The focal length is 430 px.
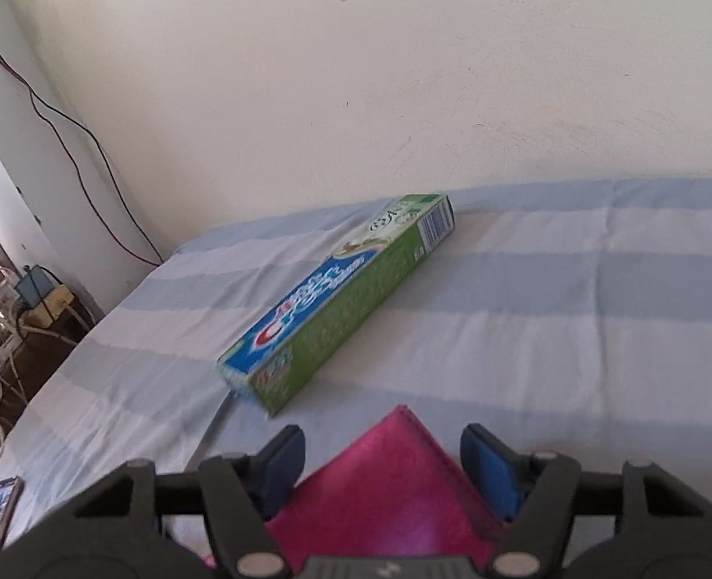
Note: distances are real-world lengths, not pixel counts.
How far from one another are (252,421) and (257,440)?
0.017m

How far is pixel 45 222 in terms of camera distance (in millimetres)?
560

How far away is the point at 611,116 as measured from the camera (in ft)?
0.888

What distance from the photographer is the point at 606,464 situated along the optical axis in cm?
12.3

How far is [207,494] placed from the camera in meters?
0.073

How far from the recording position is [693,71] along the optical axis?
0.692 feet

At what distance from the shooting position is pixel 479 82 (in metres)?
0.308

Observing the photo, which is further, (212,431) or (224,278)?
(224,278)

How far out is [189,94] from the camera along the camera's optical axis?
0.446 metres

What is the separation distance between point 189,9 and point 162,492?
0.470m

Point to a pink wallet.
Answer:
[395,494]

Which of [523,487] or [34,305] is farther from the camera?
[34,305]

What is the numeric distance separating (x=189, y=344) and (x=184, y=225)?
1.110ft

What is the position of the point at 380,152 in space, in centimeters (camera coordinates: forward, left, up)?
(39.5, -2.1, 13.0)

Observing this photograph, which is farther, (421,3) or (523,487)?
(421,3)

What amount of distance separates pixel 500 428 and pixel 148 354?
312mm

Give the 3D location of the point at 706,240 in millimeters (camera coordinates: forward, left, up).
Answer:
(189, -200, 35)

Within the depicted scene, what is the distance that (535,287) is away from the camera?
0.215m
